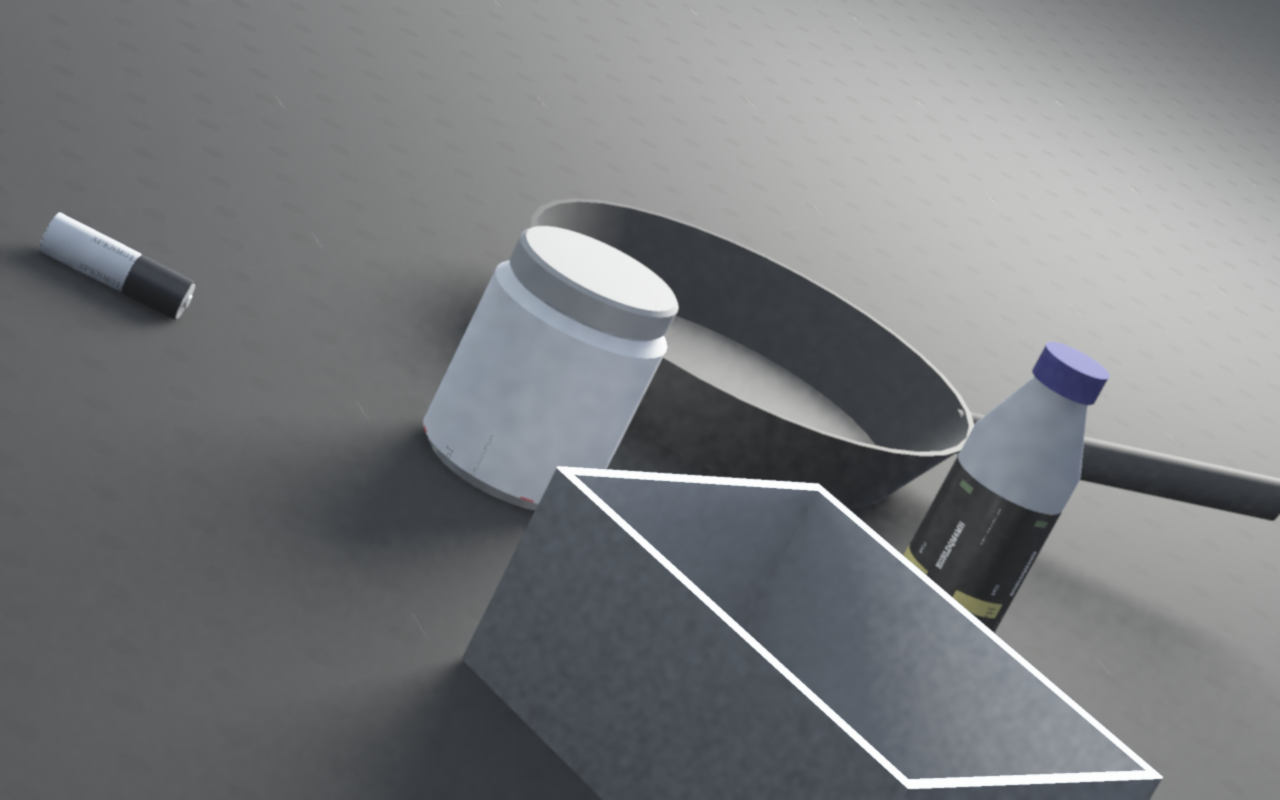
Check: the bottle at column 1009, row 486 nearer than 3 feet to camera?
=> no
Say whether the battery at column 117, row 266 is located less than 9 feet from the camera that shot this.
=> yes
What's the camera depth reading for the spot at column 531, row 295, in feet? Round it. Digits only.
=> 5
